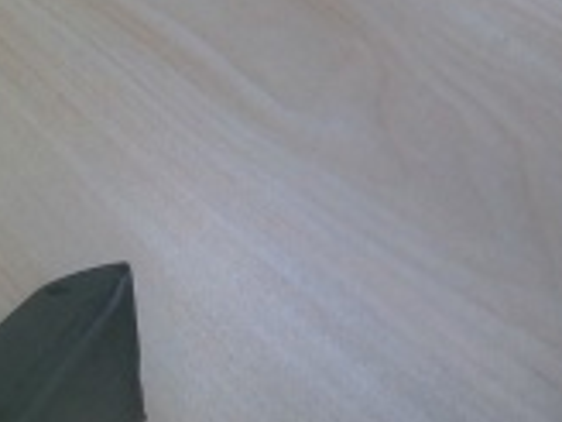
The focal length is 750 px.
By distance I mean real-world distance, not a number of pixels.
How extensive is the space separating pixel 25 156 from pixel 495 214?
0.11 meters

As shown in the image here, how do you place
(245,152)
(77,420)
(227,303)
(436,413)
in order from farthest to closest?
1. (245,152)
2. (227,303)
3. (436,413)
4. (77,420)

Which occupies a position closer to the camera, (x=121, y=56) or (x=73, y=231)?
(x=73, y=231)

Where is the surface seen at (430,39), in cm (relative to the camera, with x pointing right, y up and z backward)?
(3.7, 4.2, -18.2)

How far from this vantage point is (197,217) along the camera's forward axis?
164 millimetres

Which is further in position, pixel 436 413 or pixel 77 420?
pixel 436 413

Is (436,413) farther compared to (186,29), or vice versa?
(186,29)

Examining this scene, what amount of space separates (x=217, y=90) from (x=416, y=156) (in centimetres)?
5.2

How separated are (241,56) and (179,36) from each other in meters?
0.02

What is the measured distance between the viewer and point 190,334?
0.489 ft

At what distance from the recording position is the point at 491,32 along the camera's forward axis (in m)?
0.18

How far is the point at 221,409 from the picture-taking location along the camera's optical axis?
0.456ft

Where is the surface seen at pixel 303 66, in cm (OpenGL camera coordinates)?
(0.6, 3.5, -18.4)

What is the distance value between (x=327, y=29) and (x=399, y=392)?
0.318 ft

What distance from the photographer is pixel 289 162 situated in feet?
0.55

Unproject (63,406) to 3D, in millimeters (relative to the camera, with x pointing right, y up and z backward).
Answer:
(-21, -19, -75)

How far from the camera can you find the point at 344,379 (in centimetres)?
13.8

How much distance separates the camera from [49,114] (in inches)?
7.45

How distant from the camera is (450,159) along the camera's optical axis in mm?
161

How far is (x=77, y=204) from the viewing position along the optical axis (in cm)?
17.2

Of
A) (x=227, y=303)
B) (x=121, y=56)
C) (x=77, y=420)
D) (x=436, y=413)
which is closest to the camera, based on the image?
(x=77, y=420)

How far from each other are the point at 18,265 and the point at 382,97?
0.09 m

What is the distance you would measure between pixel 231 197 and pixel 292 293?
2.8 centimetres
